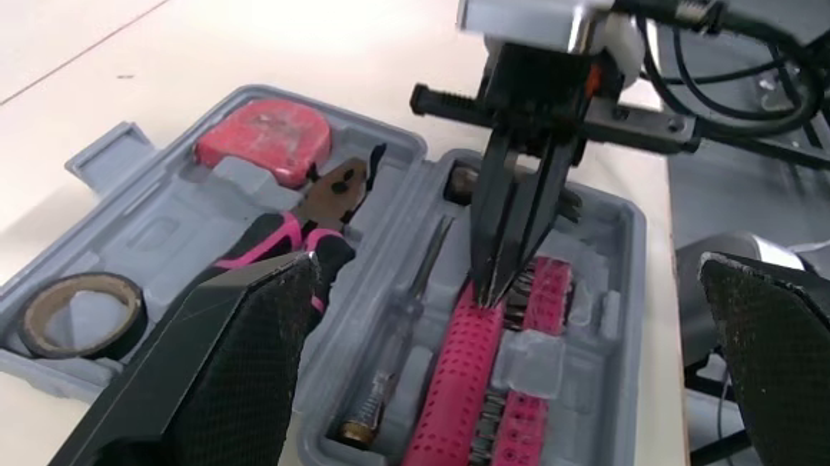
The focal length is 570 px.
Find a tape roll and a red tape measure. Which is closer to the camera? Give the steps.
Tape roll: at (70, 310), depth: about 21.9 cm
Red tape measure: at (264, 132), depth: about 30.1 cm
Depths: 21.9 < 30.1
Closer: tape roll
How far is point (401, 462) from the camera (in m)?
0.200
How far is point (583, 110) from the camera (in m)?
0.202
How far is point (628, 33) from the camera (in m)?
0.205
